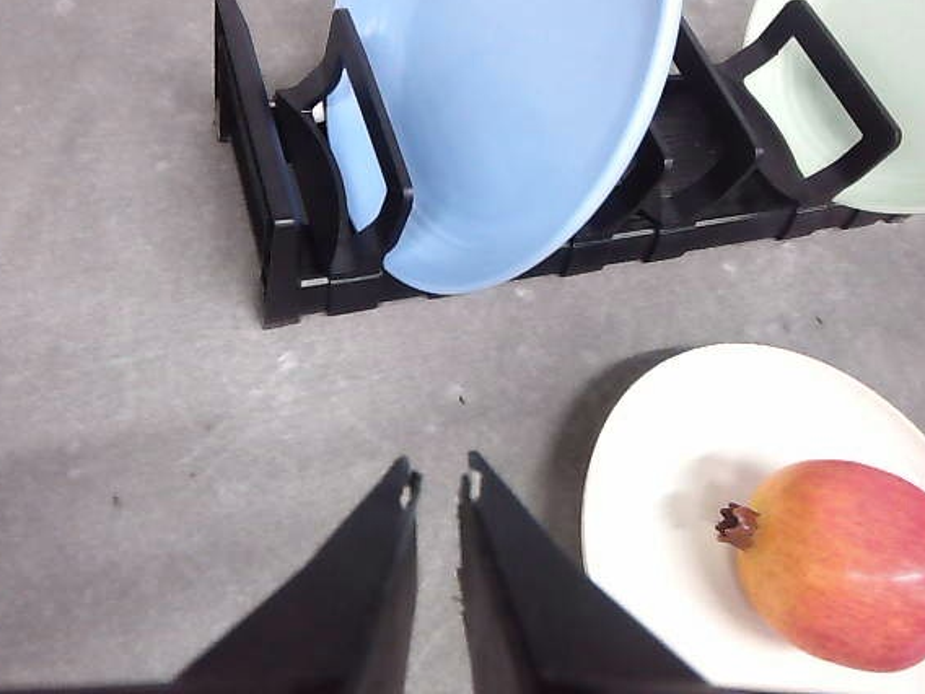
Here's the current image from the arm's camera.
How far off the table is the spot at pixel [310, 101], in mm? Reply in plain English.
The spot at pixel [310, 101] is 34 millimeters above the table.
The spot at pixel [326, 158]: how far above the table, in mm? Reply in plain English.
The spot at pixel [326, 158] is 28 millimeters above the table.
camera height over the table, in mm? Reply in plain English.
The camera is 305 millimeters above the table.
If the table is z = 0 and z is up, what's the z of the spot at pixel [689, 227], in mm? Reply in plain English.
Measured up from the table, the spot at pixel [689, 227] is at 24 millimeters.
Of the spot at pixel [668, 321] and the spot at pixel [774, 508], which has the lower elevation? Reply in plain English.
The one that's lower is the spot at pixel [668, 321].
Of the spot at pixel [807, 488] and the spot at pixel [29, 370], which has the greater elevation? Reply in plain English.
Of the spot at pixel [807, 488] and the spot at pixel [29, 370], the spot at pixel [807, 488] is higher.
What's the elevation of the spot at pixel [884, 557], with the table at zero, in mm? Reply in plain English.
Measured up from the table, the spot at pixel [884, 557] is at 81 millimeters.
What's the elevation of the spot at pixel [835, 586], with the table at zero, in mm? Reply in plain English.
Relative to the table, the height of the spot at pixel [835, 586] is 70 millimeters.
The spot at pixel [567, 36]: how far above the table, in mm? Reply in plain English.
The spot at pixel [567, 36] is 126 millimeters above the table.
